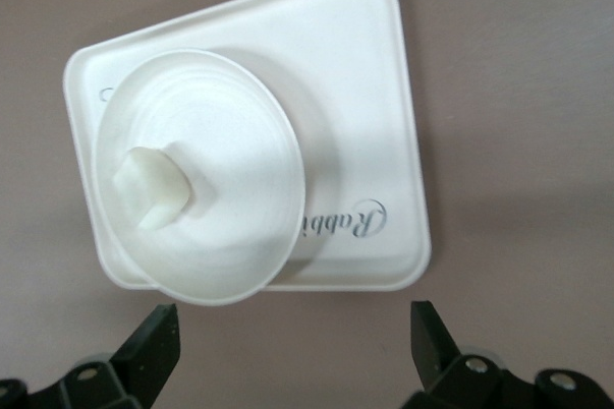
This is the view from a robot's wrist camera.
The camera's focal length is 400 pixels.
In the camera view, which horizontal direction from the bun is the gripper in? Right.
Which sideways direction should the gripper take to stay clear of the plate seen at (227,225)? Right.
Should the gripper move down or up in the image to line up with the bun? Up.
